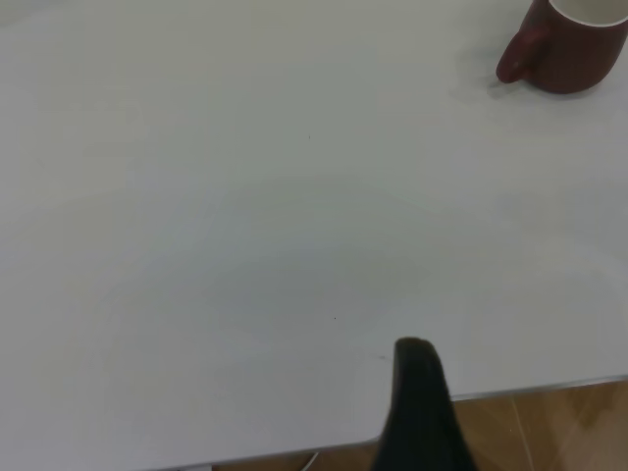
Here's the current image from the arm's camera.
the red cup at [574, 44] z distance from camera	53 centimeters
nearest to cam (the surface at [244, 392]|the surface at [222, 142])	the surface at [244, 392]
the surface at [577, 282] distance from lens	51 centimeters
